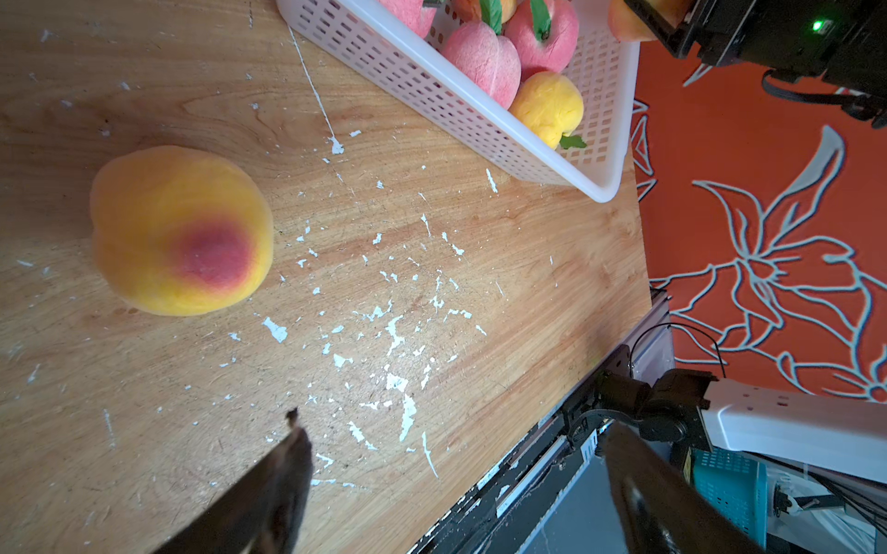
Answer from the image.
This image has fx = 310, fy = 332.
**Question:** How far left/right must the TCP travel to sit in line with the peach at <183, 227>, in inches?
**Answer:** Approximately 4.6 in left.

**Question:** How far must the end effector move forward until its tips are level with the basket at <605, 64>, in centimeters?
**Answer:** 34.4 cm more.

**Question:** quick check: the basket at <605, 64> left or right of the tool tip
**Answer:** Right.

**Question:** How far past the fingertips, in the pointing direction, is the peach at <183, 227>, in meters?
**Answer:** Around 0.066 m forward.

